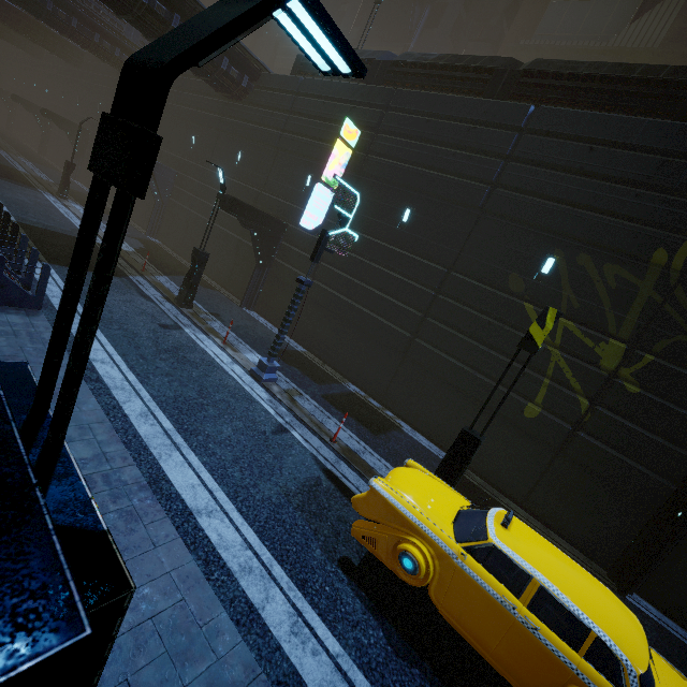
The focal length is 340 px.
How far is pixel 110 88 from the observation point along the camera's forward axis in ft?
102

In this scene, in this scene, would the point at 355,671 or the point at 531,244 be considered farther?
the point at 531,244

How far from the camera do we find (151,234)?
24.7 m

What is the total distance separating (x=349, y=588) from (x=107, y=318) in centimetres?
1000

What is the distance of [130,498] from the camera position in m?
5.36

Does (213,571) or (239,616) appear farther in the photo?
(213,571)

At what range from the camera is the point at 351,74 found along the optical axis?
72.6 inches

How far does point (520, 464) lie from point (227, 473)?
30.9 ft

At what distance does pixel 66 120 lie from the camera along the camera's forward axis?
31422 millimetres

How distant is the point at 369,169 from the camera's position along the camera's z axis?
15023 mm

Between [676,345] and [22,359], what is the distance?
1598cm

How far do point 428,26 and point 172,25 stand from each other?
25.4 m

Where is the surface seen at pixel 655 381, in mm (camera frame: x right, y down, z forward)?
(8560, 1046, 9430)

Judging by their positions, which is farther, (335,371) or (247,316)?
(247,316)

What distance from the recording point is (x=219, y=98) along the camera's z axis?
71.5 ft

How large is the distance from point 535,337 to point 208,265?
19.6 meters

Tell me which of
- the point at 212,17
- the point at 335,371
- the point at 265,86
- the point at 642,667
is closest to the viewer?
the point at 212,17

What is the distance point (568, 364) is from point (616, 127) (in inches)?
283

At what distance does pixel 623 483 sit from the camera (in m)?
9.69

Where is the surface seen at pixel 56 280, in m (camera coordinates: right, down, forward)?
(-9.45, -2.07, 11.30)

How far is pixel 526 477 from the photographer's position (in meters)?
11.2

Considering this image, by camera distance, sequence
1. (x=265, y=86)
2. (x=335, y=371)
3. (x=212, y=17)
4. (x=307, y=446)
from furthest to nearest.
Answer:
(x=265, y=86), (x=335, y=371), (x=307, y=446), (x=212, y=17)

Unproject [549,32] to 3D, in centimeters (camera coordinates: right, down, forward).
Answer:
(1535, -2321, 2566)
